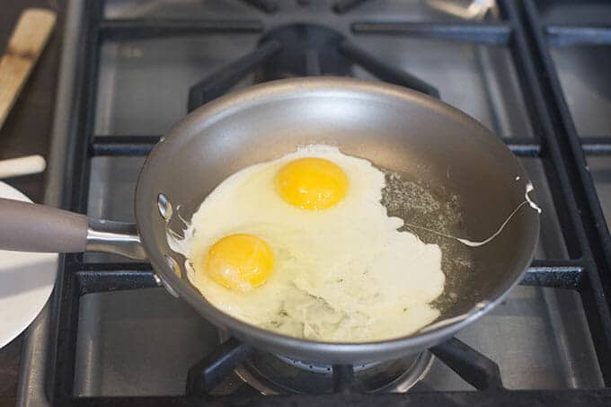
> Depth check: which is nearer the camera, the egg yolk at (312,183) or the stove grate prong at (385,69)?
The egg yolk.
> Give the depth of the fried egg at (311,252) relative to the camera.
55.3 centimetres.
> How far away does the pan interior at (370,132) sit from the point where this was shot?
61.3 centimetres.
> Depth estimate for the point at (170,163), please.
56.1 centimetres.
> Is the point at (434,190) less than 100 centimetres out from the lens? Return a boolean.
True
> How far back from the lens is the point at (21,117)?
67.1 centimetres.
